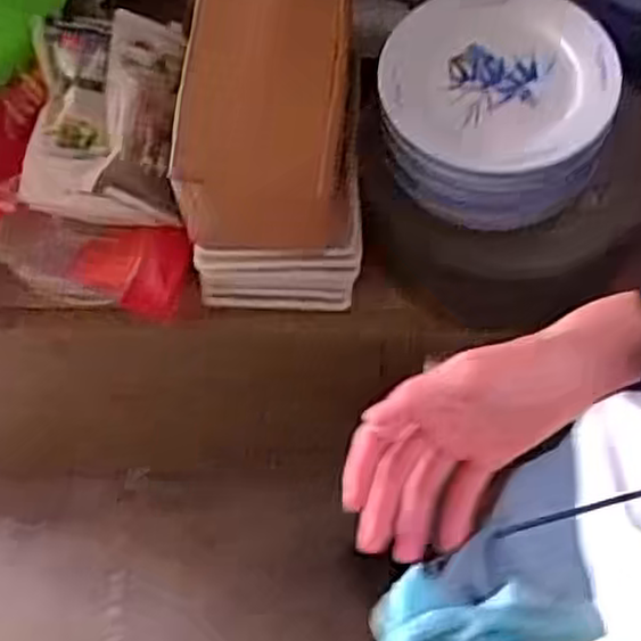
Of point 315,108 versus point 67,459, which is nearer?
point 315,108

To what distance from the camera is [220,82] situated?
725mm

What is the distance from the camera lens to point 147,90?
31.54 inches

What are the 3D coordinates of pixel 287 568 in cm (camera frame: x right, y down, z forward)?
(-6.0, 46.2, 162.0)

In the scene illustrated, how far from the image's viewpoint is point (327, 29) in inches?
29.22

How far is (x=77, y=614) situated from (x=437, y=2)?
1.282 meters

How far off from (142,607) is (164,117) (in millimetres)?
1086

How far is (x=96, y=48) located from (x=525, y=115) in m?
0.406

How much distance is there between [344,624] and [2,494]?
2.236ft

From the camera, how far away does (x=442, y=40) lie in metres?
0.740

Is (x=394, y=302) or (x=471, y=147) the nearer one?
(x=471, y=147)

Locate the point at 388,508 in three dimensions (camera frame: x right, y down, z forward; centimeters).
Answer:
(4.0, 10.9, 50.0)

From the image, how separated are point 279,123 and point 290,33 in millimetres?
78

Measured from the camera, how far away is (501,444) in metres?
0.506

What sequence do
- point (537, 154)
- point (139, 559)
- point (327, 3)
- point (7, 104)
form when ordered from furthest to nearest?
1. point (139, 559)
2. point (7, 104)
3. point (327, 3)
4. point (537, 154)

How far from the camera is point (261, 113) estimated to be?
0.745m

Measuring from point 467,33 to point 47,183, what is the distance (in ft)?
1.301

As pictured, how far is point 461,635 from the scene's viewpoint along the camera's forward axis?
0.433 metres

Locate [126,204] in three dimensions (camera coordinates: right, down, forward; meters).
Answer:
(-0.177, -0.107, 0.785)

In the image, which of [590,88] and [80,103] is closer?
[590,88]

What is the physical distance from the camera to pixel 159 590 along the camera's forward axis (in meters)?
1.612

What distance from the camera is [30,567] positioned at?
1637mm

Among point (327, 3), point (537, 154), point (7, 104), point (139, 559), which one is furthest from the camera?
point (139, 559)
